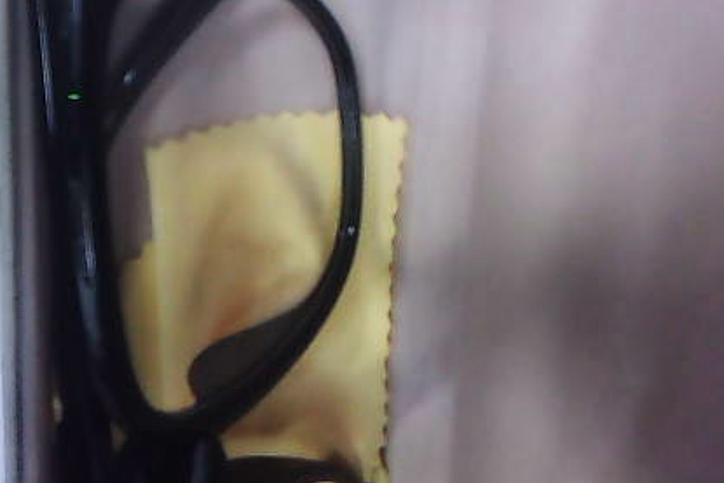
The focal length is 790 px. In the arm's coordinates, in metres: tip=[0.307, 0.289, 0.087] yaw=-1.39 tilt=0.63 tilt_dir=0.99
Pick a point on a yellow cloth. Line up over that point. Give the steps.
Yellow cloth: at (245, 194)
Going straight down, the gripper lands at: (251, 392)
Error right in the image ≈ -0.004 m
Error up in the image ≈ 0.028 m
Image right, in the arm's axes = (cos(yaw), sin(yaw)) = (cos(-1.39), sin(-1.39)) = (0.180, -0.984)
Image up, in the arm's axes = (-sin(yaw), cos(yaw)) = (0.984, 0.180)
Move = error right * image right + error up * image up = -0.004 * (0.180, -0.984) + 0.028 * (0.984, 0.180) = (0.027, 0.009) m
New position = tip + move = (0.307, 0.289) + (0.027, 0.009) = (0.334, 0.298) m
Distance to move = sqrt(0.027^2 + 0.009^2) = 0.028 m
Lined up already (within 0.02 m)? 0.028 >= 0.02, so no
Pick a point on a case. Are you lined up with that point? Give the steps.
Case: at (574, 21)
Going straight down, the gripper lands at: (251, 392)
Error right in the image ≈ 0.037 m
Error up in the image ≈ 0.053 m
Image right, in the arm's axes = (cos(yaw), sin(yaw)) = (cos(-1.39), sin(-1.39)) = (0.180, -0.984)
Image up, in the arm's axes = (-sin(yaw), cos(yaw)) = (0.984, 0.180)
Move = error right * image right + error up * image up = 0.037 * (0.180, -0.984) + 0.053 * (0.984, 0.180) = (0.059, -0.027) m
New position = tip + move = (0.307, 0.289) + (0.059, -0.027) = (0.366, 0.262) m
Distance to move = sqrt(0.059^2 + (-0.027)^2) = 0.065 m
Lined up (within 0.02 m)? 0.065 >= 0.02, so no
